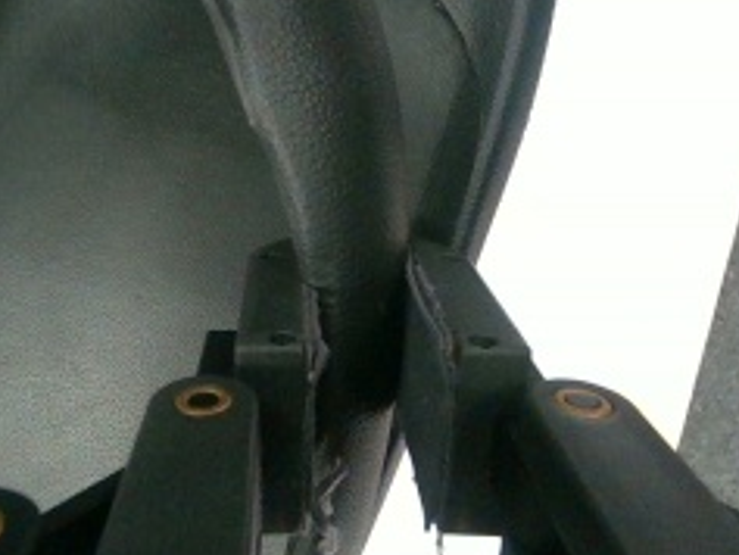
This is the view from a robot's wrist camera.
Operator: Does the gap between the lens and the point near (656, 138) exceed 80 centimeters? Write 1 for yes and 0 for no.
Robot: 0
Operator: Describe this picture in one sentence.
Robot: A close-up shows dark gripper jaws on either side of a rounded strip on a black, leather-like item, with a bright white area to the right.
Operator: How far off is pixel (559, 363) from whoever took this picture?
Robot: 32.5 centimeters
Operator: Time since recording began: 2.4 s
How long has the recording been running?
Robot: 2.4 seconds
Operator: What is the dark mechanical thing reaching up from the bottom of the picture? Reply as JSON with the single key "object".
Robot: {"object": "two-fingered gripper"}
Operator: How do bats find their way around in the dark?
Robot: Many bats use echolocation, making high-pitched calls and listening for the echoes.
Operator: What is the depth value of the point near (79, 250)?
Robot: 15.2 centimeters
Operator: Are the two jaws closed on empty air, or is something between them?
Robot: Something is between them: a dark, rounded strip with a leathery texture.
